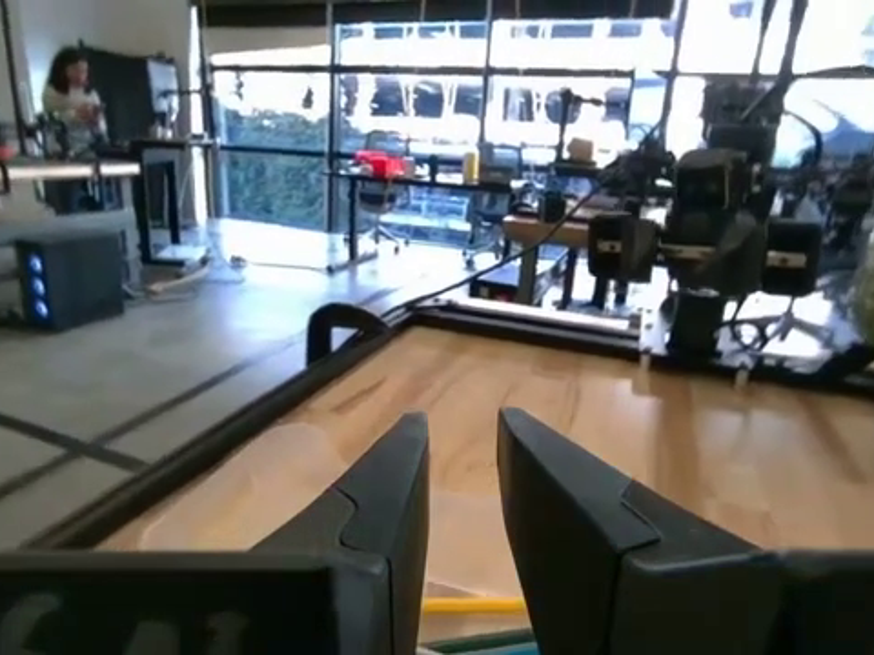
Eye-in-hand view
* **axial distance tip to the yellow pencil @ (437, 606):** 0.16m
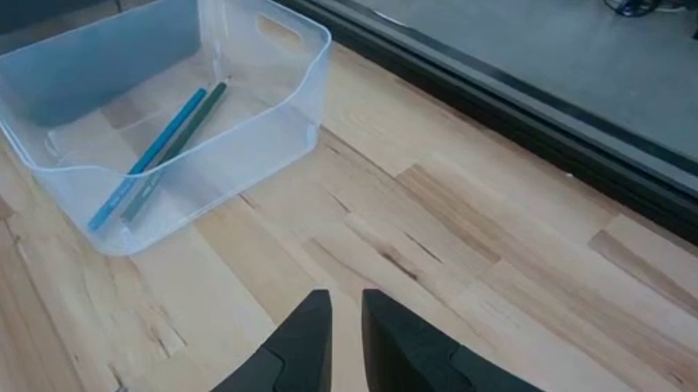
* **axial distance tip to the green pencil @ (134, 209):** 0.15m
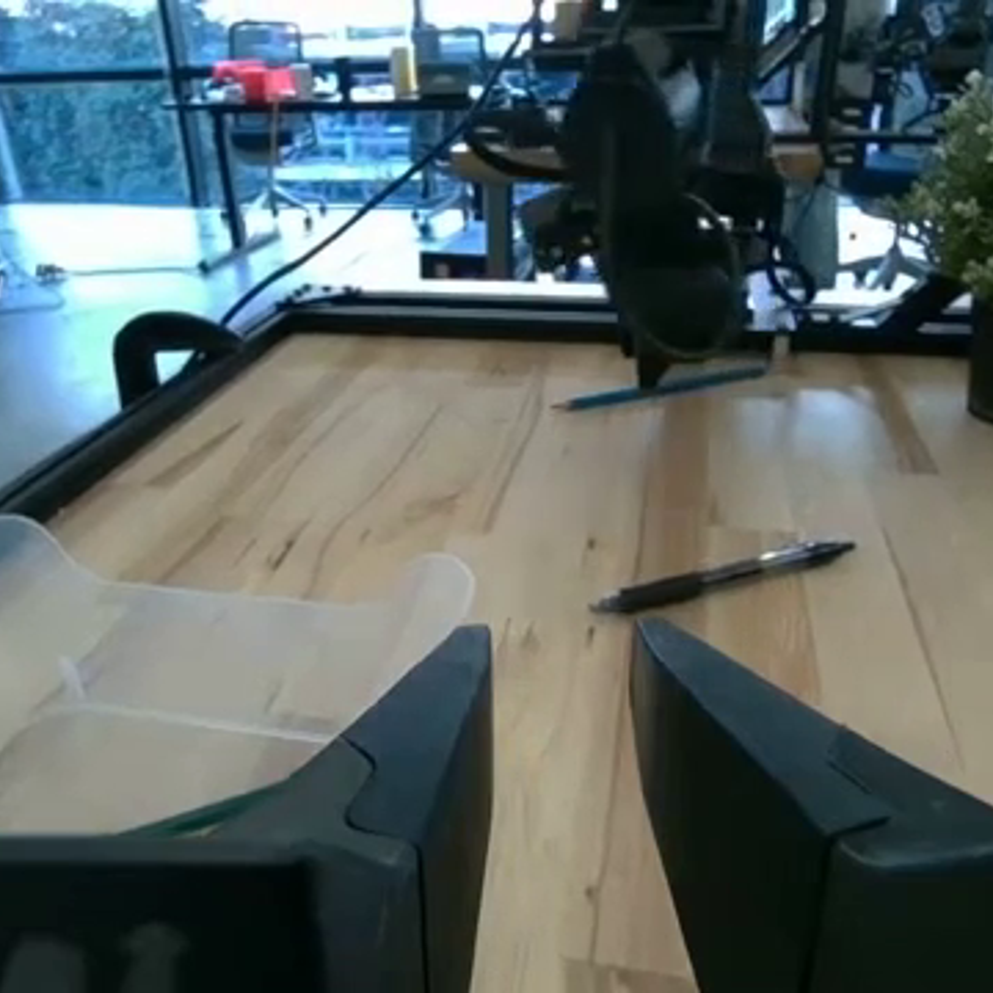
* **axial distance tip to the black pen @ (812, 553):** 0.31m
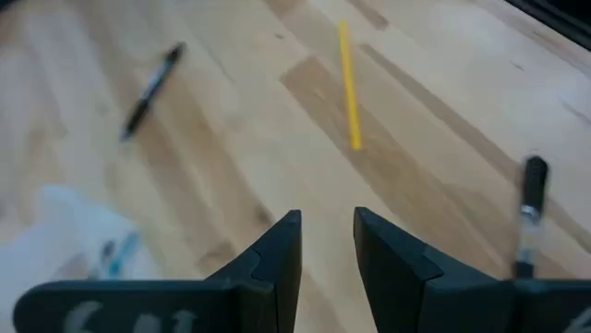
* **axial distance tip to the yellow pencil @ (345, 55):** 0.25m
